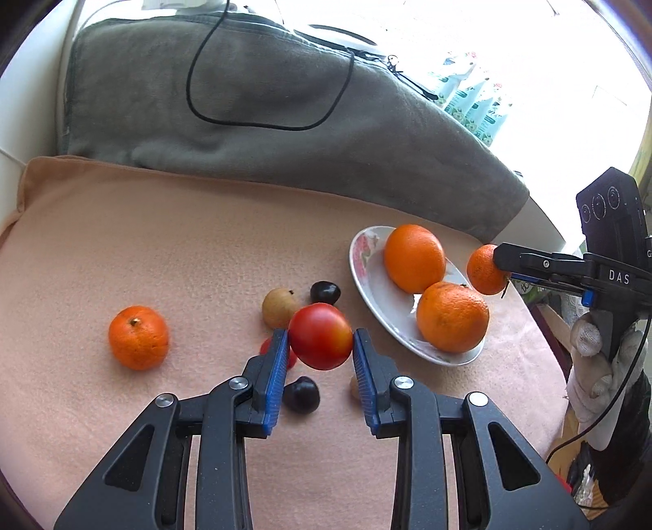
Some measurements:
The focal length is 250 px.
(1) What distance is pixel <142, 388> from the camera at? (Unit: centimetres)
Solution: Maybe 10.9 centimetres.
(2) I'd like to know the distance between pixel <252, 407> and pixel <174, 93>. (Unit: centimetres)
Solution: Best guess: 28.1 centimetres.
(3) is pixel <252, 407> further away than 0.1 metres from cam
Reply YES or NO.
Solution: NO
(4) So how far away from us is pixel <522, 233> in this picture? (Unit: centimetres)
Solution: It's about 53.9 centimetres away.
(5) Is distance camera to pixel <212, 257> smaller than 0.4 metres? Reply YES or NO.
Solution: YES
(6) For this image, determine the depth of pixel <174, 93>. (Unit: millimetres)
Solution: Maybe 175 millimetres.
